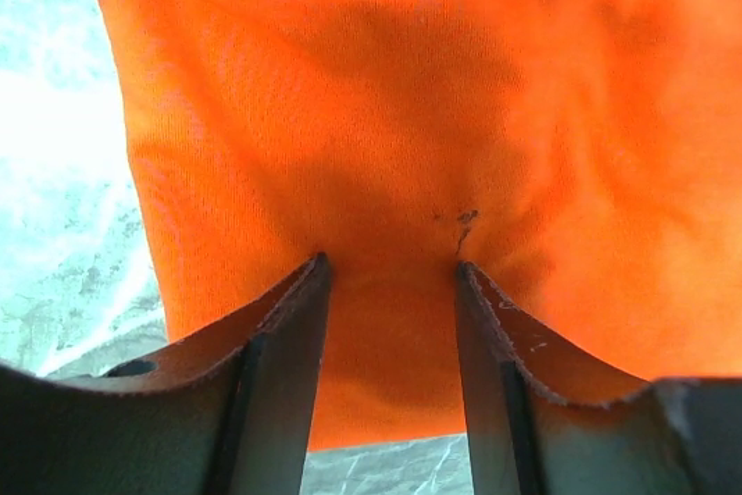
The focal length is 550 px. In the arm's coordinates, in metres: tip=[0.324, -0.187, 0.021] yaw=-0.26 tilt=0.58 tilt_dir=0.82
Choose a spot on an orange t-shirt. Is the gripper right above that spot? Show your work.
Orange t-shirt: at (575, 81)
Going straight down, the gripper lands at: (389, 268)
Error right in the image ≈ 0.051 m
Error up in the image ≈ 0.049 m
Image right, in the arm's axes = (cos(yaw), sin(yaw)) = (cos(-0.26), sin(-0.26)) = (0.966, -0.257)
Image up, in the arm's axes = (-sin(yaw), cos(yaw)) = (0.257, 0.966)
Move = error right × image right + error up × image up = 0.051 × (0.966, -0.257) + 0.049 × (0.257, 0.966) = (0.062, 0.034) m
Target = tip + move = (0.324, -0.187) + (0.062, 0.034) = (0.386, -0.153) m
Length of the move = √(0.062² + 0.034²) = 0.071 m
Lined up (within 0.02 m)? 0.071 ≥ 0.02, so no
